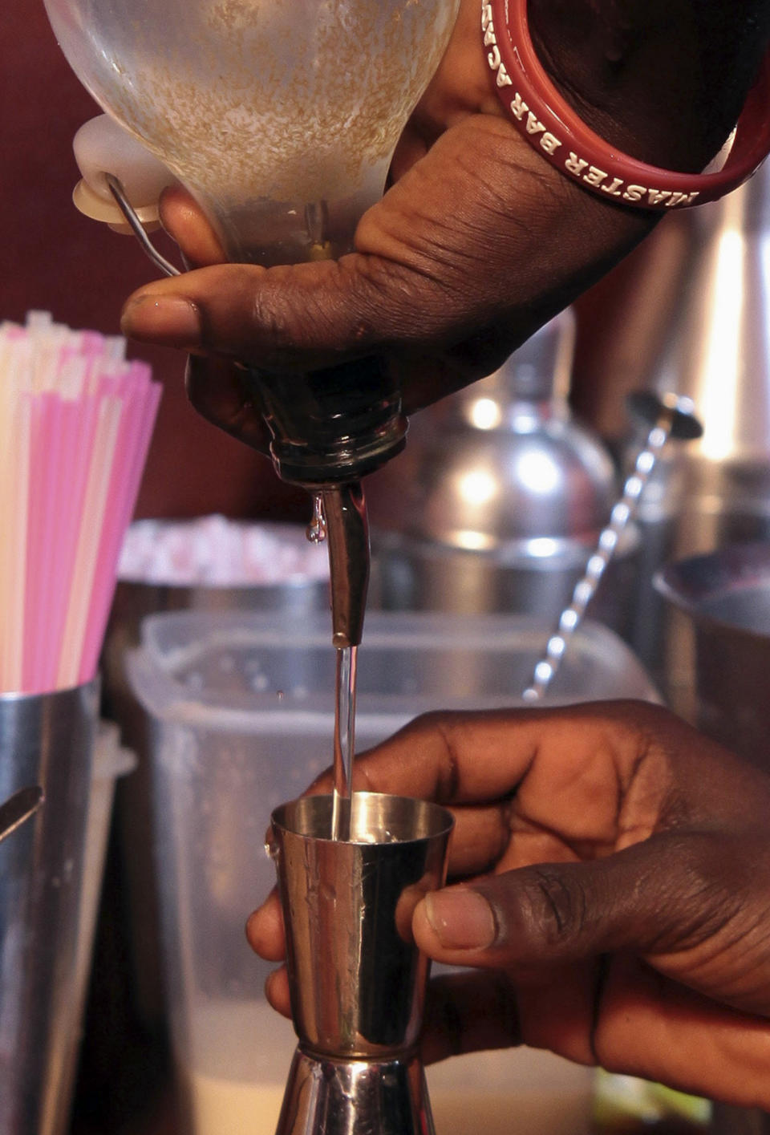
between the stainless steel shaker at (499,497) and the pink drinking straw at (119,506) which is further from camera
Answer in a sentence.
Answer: Of the two, the stainless steel shaker at (499,497) and the pink drinking straw at (119,506), the farther is the stainless steel shaker.
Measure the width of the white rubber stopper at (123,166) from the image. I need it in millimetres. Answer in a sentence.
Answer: The white rubber stopper at (123,166) has a width of 27 mm.
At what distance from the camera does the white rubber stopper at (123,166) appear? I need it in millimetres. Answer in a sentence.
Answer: Seen from the camera, the white rubber stopper at (123,166) lies at a depth of 425 mm.
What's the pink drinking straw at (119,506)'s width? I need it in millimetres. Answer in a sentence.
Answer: The pink drinking straw at (119,506) measures 6 mm across.
